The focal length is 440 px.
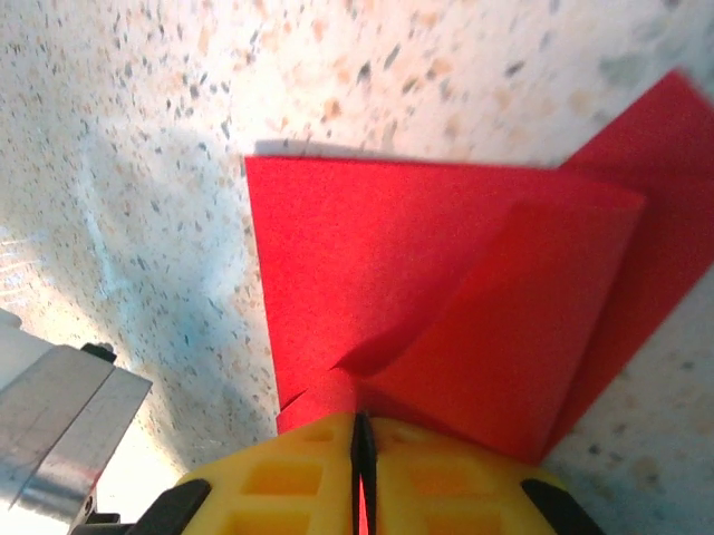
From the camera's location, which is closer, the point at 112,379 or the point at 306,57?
the point at 306,57

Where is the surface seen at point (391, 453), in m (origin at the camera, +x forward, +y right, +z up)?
(0.071, 0.005, -0.030)

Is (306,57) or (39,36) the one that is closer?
(306,57)

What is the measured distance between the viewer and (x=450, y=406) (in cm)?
7.2

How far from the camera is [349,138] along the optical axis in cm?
7.3

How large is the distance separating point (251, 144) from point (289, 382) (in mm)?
55

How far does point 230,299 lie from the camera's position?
11.3 cm

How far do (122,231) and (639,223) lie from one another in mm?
145

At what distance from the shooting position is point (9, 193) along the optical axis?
8.41 inches

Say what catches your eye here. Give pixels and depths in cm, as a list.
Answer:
- paper (524,312): 5.9 cm

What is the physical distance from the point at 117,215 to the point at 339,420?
4.15 inches

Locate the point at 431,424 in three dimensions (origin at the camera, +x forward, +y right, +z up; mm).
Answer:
(76, 13, -27)

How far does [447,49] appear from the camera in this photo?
0.058 meters

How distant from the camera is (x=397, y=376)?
0.253ft

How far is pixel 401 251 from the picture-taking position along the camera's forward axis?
69 millimetres

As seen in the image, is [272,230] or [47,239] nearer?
[272,230]

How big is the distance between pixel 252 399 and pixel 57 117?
118 millimetres

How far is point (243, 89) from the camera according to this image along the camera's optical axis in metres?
0.085
